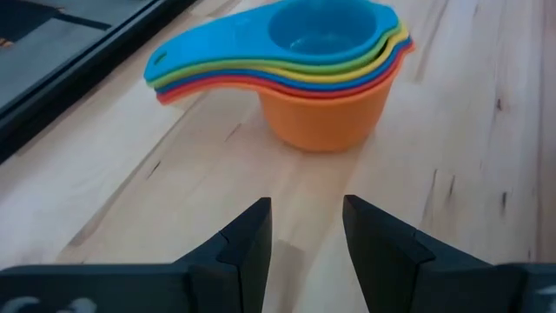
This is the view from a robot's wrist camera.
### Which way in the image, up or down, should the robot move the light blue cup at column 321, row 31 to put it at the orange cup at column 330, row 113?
down

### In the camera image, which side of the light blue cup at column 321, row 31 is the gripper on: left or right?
left

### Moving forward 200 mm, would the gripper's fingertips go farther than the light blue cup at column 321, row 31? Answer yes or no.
yes

